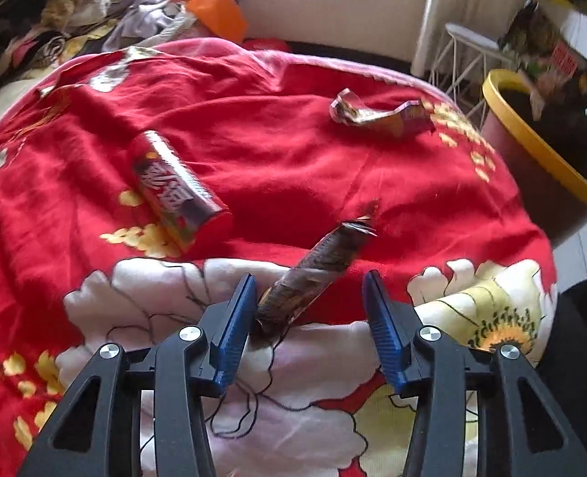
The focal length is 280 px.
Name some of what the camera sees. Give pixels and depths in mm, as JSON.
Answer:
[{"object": "brown wrapper", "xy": [310, 275], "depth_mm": 105}, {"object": "red pack", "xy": [179, 190], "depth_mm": 139}, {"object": "crumpled wrapper", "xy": [379, 114], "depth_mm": 203}, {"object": "red blanket", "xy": [288, 160], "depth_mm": 187}]

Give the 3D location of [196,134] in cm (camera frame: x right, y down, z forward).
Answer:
(-7.5, -7.9, 19.6)

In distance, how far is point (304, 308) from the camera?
0.371 ft

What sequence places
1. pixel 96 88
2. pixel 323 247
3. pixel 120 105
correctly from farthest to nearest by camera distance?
pixel 96 88, pixel 120 105, pixel 323 247

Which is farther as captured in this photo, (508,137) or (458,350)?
(508,137)

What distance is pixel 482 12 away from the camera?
2.341 ft

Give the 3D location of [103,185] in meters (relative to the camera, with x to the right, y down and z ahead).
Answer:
(-0.135, -0.034, 0.163)

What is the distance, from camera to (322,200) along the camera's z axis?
0.160 metres

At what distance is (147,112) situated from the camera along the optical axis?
208 millimetres

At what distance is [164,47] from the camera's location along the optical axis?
32.4 cm

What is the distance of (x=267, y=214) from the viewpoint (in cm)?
16.0

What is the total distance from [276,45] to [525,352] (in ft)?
5.150

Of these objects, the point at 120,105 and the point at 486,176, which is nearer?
the point at 486,176

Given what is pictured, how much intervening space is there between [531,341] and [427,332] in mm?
82

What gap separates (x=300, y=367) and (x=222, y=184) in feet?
0.373

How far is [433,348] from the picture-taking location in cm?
6.8

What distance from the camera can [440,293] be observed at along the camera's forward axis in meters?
0.134

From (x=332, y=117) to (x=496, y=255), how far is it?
160mm
